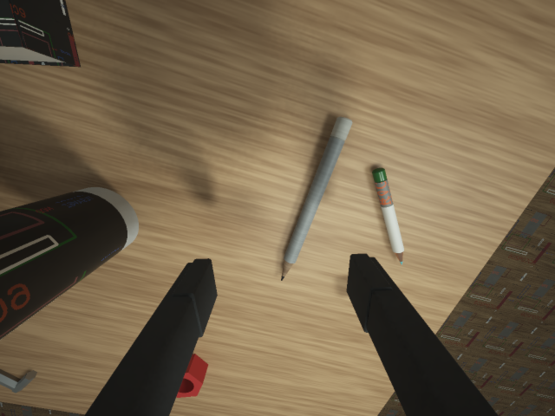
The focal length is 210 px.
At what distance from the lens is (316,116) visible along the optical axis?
0.16 meters

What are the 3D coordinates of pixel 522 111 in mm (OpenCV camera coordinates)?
(186, -73, 156)

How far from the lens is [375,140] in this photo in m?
0.16

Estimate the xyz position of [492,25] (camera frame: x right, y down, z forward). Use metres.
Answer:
(0.144, -0.123, 0.139)

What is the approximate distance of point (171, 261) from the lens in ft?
0.64

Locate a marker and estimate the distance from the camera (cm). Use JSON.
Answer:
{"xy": [316, 191], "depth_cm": 16.3}

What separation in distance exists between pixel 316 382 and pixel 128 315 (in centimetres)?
23.1

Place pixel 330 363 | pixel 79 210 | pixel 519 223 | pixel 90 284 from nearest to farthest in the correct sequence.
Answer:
pixel 79 210
pixel 90 284
pixel 330 363
pixel 519 223

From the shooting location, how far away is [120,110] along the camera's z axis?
15.4 cm

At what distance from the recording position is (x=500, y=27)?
139 mm

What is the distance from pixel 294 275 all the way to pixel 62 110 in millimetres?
229

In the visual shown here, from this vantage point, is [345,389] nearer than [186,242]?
No

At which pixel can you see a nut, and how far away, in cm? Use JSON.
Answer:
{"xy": [194, 375], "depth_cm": 22.1}

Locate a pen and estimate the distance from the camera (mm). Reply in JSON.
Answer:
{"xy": [388, 211], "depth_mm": 172}

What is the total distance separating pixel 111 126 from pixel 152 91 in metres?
0.04

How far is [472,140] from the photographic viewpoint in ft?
0.54

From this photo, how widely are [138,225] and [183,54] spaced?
14.1 cm

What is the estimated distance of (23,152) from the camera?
0.534 feet

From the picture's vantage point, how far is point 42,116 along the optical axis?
0.15 m

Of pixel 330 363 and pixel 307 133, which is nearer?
pixel 307 133
